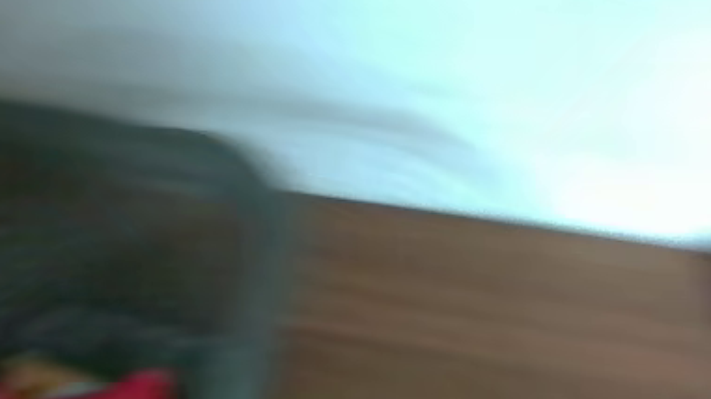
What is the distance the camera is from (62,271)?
0.565 metres

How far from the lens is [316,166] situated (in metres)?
0.634

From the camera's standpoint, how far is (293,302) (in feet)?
1.931

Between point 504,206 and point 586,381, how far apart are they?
18.9 centimetres

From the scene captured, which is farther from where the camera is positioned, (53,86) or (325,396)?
(53,86)

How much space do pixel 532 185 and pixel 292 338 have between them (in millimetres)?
278

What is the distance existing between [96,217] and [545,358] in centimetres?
46.8

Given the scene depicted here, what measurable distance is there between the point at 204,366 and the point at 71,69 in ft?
1.007

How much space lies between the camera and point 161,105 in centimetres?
58.5

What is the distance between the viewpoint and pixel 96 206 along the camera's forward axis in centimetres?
62.0

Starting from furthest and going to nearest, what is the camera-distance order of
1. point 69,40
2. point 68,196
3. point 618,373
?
point 68,196
point 618,373
point 69,40

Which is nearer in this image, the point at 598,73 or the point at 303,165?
the point at 598,73

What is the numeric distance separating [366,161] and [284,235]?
115mm

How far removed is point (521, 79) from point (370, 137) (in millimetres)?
148

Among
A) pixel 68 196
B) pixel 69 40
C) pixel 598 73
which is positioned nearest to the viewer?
pixel 598 73

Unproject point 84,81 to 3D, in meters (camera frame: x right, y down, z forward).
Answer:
(-0.262, -0.115, 0.572)

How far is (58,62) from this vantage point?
1.818ft

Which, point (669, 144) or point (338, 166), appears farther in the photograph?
point (338, 166)

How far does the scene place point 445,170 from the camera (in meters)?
0.611

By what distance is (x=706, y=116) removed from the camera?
20.07 inches

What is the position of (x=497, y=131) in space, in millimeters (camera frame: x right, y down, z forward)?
(124, -59, 555)

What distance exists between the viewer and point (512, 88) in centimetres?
51.0

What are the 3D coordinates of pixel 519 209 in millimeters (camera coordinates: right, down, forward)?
(169, 12, 650)
